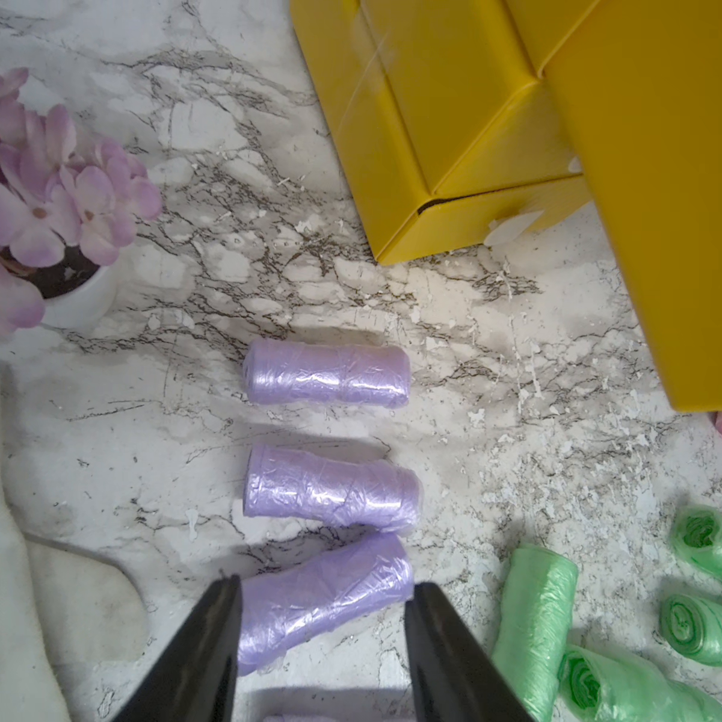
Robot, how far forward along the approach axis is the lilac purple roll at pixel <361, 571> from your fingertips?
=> 3.4 in in the pointing direction.
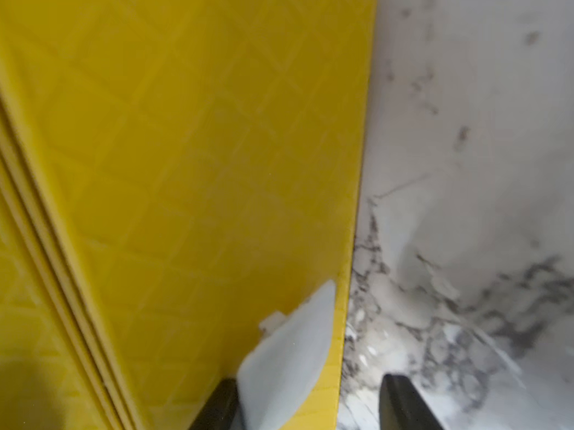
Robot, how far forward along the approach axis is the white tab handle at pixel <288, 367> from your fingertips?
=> 0.3 in in the pointing direction.
